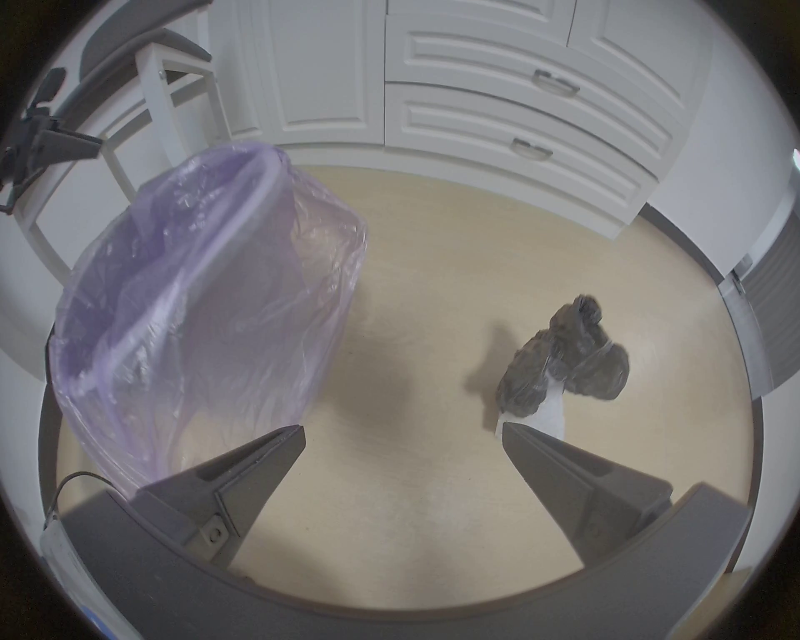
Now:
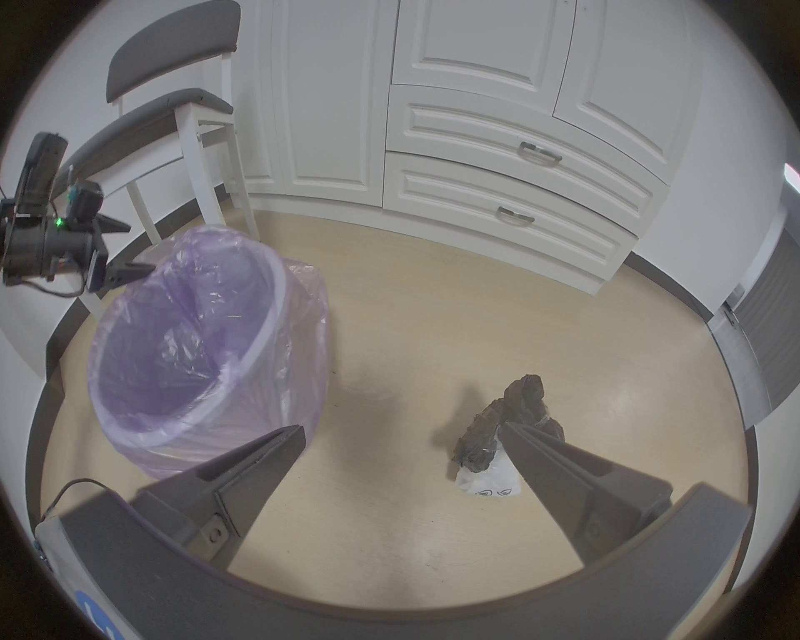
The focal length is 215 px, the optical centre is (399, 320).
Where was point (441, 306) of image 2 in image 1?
[459, 241]
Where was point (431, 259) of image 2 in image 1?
[443, 196]
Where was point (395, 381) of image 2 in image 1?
[416, 321]
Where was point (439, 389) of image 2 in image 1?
[466, 329]
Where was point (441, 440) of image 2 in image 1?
[474, 385]
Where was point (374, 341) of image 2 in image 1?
[388, 280]
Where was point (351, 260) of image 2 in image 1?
[354, 201]
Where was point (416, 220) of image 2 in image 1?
[423, 157]
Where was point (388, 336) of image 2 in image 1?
[403, 274]
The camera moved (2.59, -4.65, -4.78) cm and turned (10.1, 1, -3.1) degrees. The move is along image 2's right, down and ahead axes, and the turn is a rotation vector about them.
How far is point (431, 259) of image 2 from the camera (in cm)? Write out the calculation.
Match in image 1: (443, 196)
Lens distortion: too large to triangulate
Depth ≈ 62.5 cm
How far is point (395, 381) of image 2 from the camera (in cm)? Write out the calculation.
Match in image 1: (416, 321)
Lens distortion: small
With the camera's turn undone = (416, 321) rotated by (-10.1, -1, 3.1) degrees = (411, 360)
Parallax in y = 360 − 381 = -21 px
Pixels from centre = 360 − 320 = 40 px
Depth = (focal length × move down − pixels from centre × move ahead) / parallax = (215 × (-4.65) − 40 × (-4.78)) / (-21) = (-999.75 − (-191.2)) / (-21) = -808.55 / (-21) = 38.5 cm
